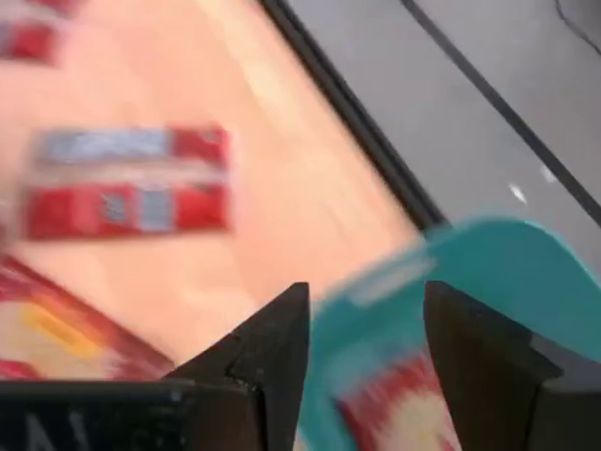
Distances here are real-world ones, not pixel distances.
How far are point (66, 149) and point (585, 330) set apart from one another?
0.41 metres

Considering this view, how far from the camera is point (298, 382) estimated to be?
0.09m

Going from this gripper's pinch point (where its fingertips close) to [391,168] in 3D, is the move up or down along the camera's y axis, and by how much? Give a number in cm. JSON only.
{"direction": "up", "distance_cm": 7.1}

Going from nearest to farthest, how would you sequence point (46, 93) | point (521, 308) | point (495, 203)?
point (521, 308)
point (46, 93)
point (495, 203)

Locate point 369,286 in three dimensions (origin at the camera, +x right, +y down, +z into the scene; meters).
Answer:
(0.037, 0.032, 0.214)

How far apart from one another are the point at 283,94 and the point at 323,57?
5.7 centimetres

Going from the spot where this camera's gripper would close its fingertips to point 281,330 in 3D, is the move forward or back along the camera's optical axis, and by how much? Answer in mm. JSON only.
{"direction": "back", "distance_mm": 32}

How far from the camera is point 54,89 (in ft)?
1.28

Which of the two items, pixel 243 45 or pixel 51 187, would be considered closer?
pixel 51 187

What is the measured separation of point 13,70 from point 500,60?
5.715 ft

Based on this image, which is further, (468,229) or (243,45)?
(243,45)

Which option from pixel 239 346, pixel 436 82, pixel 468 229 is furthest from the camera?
pixel 436 82

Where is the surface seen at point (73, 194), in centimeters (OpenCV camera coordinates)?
(-18.1, -2.4, 33.5)

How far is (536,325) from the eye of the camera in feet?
0.86

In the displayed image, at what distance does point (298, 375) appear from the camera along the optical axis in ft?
0.28

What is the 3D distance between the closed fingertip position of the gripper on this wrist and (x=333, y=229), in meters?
0.24

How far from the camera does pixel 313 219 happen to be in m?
0.35

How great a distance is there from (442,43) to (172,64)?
5.112 ft

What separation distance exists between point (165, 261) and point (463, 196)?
3.922 ft

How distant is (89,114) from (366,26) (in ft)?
5.00

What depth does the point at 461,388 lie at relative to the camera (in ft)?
0.27

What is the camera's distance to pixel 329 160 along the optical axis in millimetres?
377

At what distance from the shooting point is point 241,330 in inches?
3.00

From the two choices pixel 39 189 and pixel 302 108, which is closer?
pixel 39 189

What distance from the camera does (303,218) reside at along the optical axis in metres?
0.35

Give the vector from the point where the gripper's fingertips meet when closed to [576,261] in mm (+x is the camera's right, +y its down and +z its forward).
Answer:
(134, 0, 104)

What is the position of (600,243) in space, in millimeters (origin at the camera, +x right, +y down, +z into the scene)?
(1003, 61, 1288)
